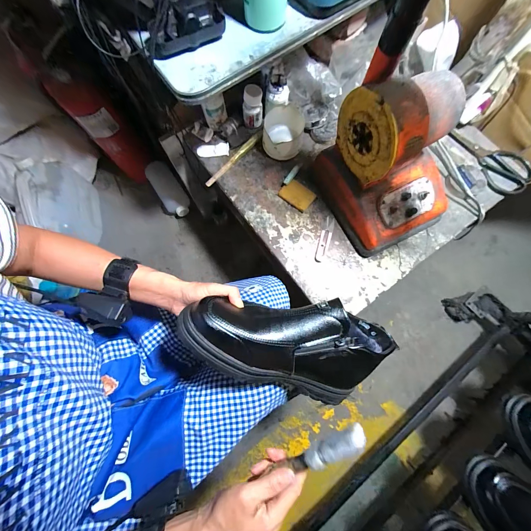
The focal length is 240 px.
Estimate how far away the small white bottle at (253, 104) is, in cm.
53.8
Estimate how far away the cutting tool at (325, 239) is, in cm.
51.5
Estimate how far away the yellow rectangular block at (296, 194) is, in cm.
53.2
